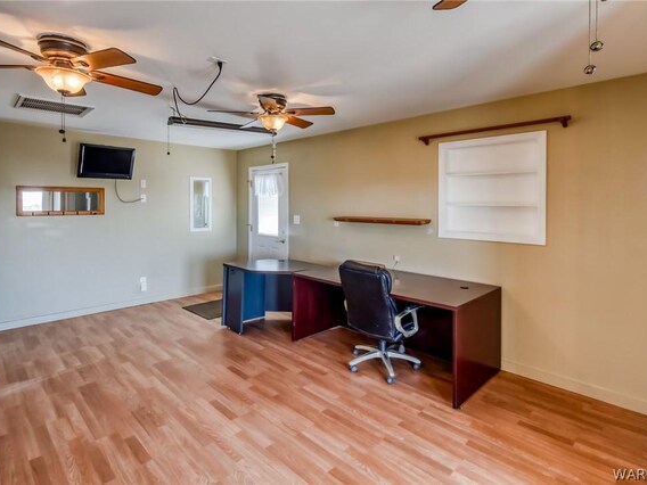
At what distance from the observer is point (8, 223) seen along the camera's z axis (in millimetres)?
4191

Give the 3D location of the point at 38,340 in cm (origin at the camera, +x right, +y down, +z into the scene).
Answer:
(-306, 105, 392)

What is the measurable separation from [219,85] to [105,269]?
132 inches

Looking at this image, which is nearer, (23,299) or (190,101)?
(190,101)

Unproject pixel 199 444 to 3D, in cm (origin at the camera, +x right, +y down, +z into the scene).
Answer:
(-76, 124, 227)

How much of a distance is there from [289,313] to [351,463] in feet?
9.34

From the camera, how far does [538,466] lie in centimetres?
214

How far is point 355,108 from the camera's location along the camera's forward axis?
3577 mm

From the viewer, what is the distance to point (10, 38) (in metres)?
2.09

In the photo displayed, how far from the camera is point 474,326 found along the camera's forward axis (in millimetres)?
2929

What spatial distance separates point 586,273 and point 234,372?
9.73 ft

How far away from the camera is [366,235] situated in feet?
14.4

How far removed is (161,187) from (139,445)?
13.2 ft

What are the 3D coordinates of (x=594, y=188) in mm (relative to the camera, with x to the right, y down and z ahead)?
(2040, -409, 2869)

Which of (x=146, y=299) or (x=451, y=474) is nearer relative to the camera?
(x=451, y=474)

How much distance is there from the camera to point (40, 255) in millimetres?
4427

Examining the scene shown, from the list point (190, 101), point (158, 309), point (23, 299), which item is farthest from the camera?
point (158, 309)

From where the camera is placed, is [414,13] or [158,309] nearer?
[414,13]

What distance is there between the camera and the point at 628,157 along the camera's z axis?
107 inches

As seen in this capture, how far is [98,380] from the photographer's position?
306cm

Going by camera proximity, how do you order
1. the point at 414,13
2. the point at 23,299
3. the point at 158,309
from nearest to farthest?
the point at 414,13
the point at 23,299
the point at 158,309

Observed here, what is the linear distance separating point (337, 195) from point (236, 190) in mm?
2398

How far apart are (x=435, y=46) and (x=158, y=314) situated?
4435mm
